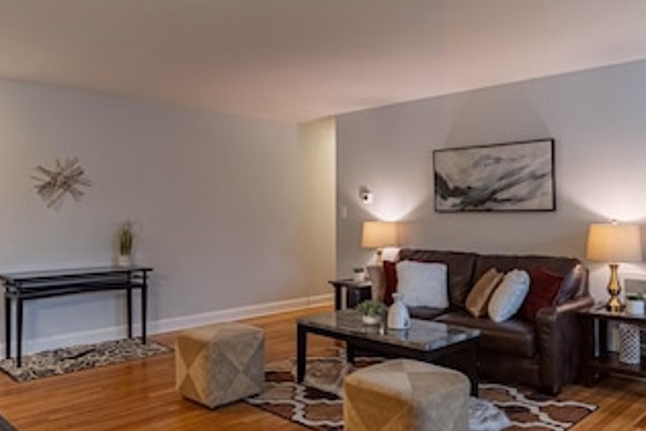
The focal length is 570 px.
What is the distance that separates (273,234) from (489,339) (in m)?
3.42

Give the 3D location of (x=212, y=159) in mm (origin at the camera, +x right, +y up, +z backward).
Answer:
(-1184, 603, -6205)

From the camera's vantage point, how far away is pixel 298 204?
7.08 meters

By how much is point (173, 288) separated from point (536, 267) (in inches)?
139

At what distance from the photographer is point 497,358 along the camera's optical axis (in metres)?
3.91

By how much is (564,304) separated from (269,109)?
360 cm

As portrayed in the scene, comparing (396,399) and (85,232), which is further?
(85,232)

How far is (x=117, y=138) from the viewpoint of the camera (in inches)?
216

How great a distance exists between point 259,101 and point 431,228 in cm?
210

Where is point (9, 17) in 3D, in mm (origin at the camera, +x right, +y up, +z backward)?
(-1799, 1136, -3351)

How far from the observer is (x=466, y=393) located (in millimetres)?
2596

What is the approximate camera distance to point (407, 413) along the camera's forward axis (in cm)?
238

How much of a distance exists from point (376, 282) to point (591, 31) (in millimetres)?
2599

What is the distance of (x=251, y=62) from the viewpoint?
4.29 meters

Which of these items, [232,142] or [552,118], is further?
[232,142]

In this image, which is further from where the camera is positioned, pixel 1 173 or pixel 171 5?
pixel 1 173

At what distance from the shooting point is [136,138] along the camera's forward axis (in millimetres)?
5608

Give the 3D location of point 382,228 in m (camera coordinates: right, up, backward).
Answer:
(0.59, -0.13, -5.62)

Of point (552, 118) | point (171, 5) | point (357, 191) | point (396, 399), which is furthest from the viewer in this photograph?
point (357, 191)

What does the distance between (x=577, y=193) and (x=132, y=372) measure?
3.68 m

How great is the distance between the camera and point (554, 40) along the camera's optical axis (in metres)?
3.67

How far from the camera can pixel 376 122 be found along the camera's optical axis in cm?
593

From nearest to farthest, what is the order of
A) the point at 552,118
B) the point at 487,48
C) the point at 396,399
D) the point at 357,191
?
the point at 396,399 → the point at 487,48 → the point at 552,118 → the point at 357,191
